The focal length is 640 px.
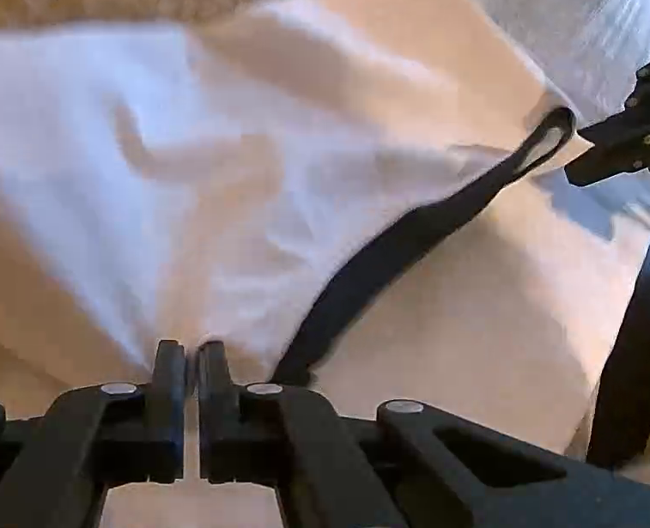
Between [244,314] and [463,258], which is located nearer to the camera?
[244,314]

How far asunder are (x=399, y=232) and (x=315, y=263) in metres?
0.042

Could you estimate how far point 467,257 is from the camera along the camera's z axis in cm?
24.1

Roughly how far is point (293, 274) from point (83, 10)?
0.206 meters

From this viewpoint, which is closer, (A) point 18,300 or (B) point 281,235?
(A) point 18,300

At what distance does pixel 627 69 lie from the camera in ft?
1.658

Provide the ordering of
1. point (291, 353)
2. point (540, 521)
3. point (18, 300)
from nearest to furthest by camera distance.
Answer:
point (540, 521) < point (18, 300) < point (291, 353)

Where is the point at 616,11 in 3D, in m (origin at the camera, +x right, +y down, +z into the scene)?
(0.329, -0.258, 0.607)

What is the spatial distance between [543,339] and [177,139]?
0.151 m

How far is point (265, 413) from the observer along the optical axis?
9.9cm

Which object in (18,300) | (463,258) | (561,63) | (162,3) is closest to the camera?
(18,300)

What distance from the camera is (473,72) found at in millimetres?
331

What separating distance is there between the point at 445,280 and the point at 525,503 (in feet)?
0.543

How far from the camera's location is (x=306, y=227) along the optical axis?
0.633ft

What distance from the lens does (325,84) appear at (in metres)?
0.274

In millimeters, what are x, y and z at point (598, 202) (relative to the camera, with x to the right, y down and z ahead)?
(149, -29, 322)

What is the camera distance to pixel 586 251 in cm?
28.2

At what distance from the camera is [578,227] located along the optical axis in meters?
0.295

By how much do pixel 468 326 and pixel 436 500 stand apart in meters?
0.154

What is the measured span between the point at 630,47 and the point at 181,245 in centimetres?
54.7

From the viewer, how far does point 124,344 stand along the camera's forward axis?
0.147 meters

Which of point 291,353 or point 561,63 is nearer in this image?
point 291,353

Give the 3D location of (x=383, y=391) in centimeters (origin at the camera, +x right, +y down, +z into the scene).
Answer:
(1.9, 3.9, 19.6)
